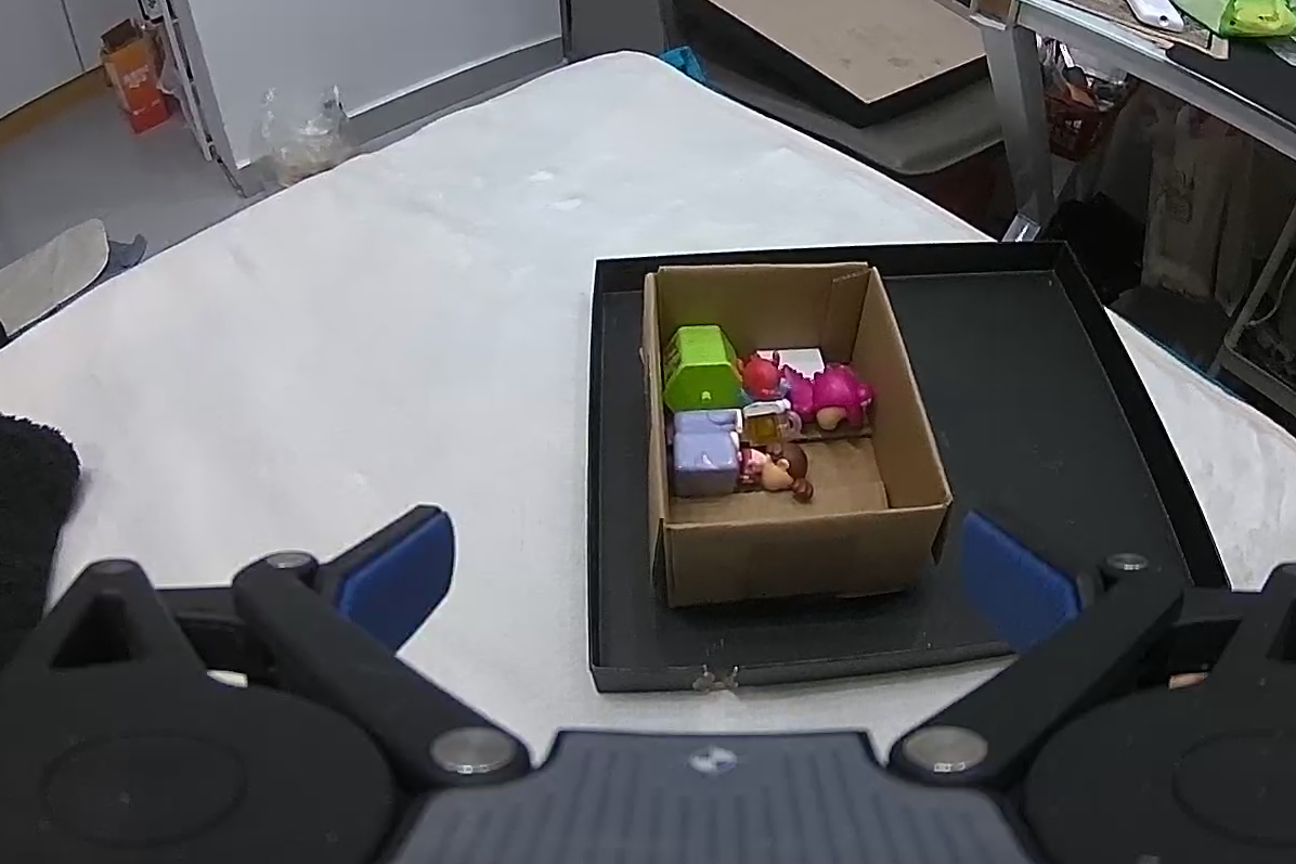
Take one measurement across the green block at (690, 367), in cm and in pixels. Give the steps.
Actual span ≈ 5.1 cm
Edge pixels: (663, 369), (738, 364)
Span in the image = sqrt((738 - 663)^2 + (369 - 364)^2) = 75 px
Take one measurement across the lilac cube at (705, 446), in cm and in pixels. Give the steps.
Actual span ≈ 5.2 cm
Edge pixels: (705, 411), (705, 495)
Span in the image = 495 - 411 = 84 px
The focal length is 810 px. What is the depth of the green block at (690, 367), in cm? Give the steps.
Depth = focal length * actual span / span in the image = 810 * 5.1 / 75 = 55.1 cm
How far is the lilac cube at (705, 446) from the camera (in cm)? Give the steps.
Depth = focal length * actual span / span in the image = 810 * 5.2 / 84 = 50.1 cm
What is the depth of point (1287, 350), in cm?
84.1
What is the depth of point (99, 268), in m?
1.355
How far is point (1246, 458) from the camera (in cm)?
52.6
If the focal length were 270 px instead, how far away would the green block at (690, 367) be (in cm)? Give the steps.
Depth = focal length * actual span / span in the image = 270 * 5.1 / 75 = 18.4 cm
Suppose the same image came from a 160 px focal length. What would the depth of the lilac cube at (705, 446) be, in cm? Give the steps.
Depth = focal length * actual span / span in the image = 160 * 5.2 / 84 = 9.9 cm
